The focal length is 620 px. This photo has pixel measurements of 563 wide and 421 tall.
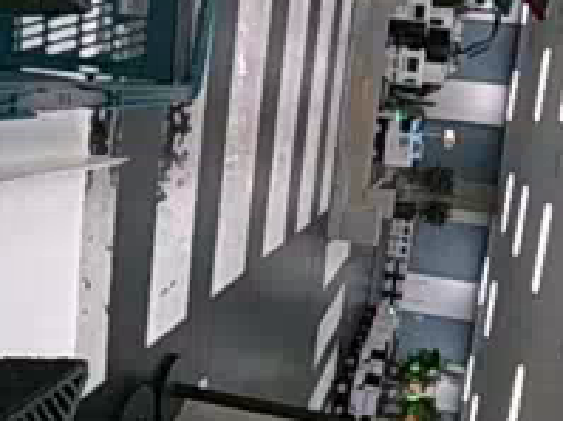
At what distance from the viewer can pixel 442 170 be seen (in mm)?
13707

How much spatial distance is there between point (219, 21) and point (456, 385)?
13.15 meters

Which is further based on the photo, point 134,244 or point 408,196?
point 408,196

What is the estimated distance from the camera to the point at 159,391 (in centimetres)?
280.0

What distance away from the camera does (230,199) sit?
3.34 m

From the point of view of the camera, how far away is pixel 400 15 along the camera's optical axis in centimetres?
869.7

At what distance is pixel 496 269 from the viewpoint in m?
12.31

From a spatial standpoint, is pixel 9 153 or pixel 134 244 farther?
pixel 134 244

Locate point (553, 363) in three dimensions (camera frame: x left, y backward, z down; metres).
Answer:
(-3.060, -6.794, 1.723)

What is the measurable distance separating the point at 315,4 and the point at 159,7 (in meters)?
4.37

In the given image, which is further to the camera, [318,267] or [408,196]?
[408,196]

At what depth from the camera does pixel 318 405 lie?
318.01 inches

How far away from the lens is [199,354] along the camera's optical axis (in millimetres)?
3286

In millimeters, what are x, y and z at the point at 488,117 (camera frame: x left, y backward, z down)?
(-4629, -13432, -2097)

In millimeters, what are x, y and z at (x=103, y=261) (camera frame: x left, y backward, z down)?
(612, -2165, 174)

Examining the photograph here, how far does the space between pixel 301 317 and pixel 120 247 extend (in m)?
3.85

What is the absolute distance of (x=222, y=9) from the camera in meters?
2.82

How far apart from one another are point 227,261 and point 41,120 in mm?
2961

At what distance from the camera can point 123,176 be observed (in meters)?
2.20

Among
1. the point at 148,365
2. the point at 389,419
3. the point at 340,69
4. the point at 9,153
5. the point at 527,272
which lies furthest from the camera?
the point at 389,419

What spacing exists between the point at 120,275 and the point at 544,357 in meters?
6.39

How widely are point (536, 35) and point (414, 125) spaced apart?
4.02 metres

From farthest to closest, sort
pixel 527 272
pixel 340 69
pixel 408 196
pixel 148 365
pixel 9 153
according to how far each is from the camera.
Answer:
pixel 408 196, pixel 527 272, pixel 340 69, pixel 148 365, pixel 9 153
